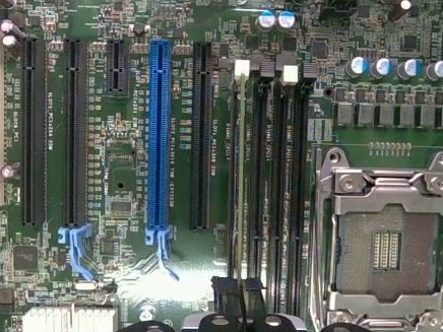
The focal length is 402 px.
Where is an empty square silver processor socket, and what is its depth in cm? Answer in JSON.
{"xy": [390, 241], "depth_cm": 20.2}
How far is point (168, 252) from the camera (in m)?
0.198
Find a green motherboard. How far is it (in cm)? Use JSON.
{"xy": [122, 172], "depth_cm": 19.9}
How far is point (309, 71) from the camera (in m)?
0.180
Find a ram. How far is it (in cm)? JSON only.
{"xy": [241, 182], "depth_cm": 19.9}
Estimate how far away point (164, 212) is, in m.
0.195
